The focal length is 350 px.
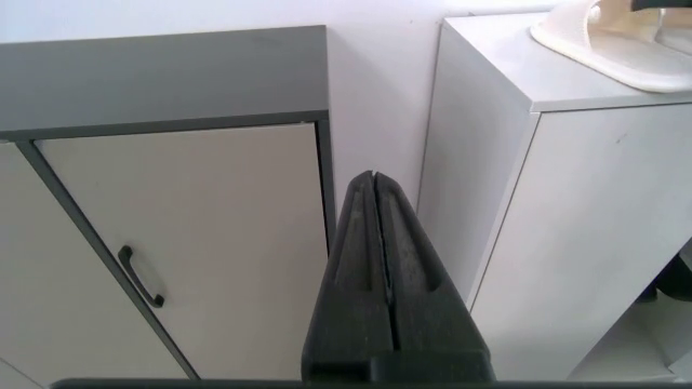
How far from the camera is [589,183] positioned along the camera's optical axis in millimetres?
363

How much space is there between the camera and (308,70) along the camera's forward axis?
14.38 inches

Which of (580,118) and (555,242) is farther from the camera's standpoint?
(555,242)

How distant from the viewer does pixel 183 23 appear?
48.3 cm

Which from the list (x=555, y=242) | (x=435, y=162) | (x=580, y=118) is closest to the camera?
(x=580, y=118)

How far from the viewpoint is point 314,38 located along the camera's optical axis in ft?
1.484

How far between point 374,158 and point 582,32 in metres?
0.372

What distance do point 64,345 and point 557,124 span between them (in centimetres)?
66.4

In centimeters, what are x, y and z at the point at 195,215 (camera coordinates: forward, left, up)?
(34.8, 14.9, -1.5)

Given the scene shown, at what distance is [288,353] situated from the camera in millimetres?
565

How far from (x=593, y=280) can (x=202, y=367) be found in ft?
1.998

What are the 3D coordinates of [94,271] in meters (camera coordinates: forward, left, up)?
(0.390, 0.280, -0.080)

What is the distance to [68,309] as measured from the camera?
17.02 inches

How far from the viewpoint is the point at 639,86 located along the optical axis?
30.1 centimetres

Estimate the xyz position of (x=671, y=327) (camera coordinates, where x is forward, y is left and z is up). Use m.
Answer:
(0.695, -0.650, -0.255)

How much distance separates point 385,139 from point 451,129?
0.157 meters

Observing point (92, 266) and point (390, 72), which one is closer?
point (92, 266)

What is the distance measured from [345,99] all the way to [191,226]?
0.332m

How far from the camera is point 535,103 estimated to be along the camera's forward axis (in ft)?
0.977

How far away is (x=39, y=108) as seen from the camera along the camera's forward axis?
12.32 inches

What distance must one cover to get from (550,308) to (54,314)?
689 mm

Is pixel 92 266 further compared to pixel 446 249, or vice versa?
pixel 446 249

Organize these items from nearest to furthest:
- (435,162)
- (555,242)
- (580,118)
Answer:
(580,118) < (555,242) < (435,162)
